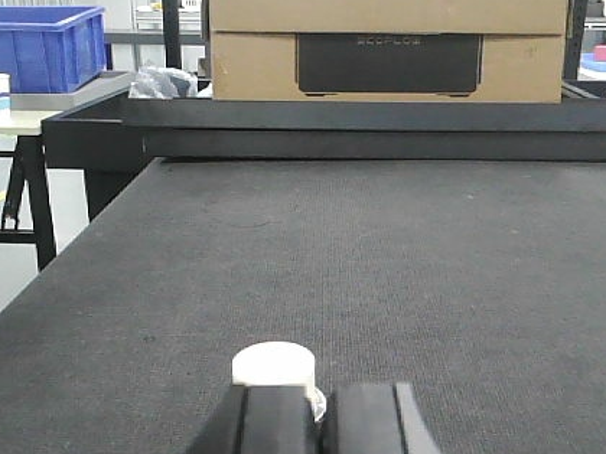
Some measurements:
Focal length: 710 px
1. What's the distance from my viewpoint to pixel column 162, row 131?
Around 93.2 cm.
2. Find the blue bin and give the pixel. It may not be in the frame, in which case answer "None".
column 7, row 46
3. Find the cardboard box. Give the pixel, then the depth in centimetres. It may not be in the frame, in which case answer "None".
column 388, row 15, 89.1 cm
